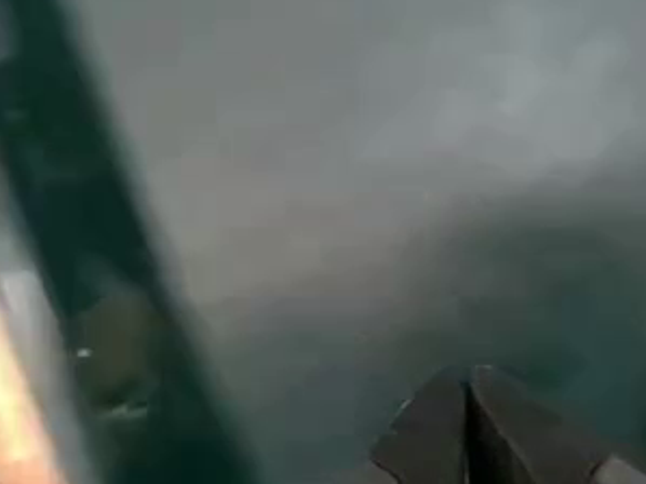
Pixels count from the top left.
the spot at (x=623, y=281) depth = 11.0 centimetres
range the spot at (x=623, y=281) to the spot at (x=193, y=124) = 7.9 centimetres
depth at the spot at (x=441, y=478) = 6.7 centimetres
